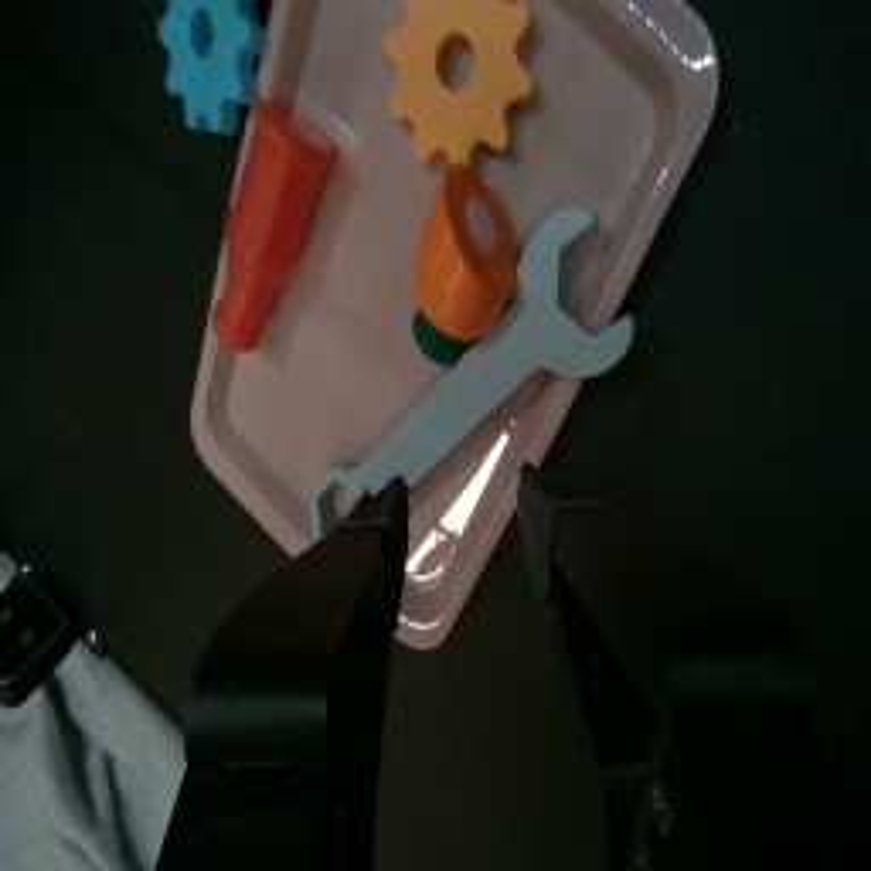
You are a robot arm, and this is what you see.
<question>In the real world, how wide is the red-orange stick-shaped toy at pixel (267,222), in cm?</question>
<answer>approx. 3.1 cm</answer>
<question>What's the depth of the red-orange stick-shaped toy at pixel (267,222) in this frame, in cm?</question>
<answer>approx. 20.3 cm</answer>
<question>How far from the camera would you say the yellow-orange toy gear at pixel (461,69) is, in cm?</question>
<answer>approx. 18.8 cm</answer>
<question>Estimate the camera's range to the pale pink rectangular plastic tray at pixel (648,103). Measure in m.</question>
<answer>approx. 0.175 m</answer>
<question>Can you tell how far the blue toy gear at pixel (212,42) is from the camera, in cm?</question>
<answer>approx. 20.5 cm</answer>
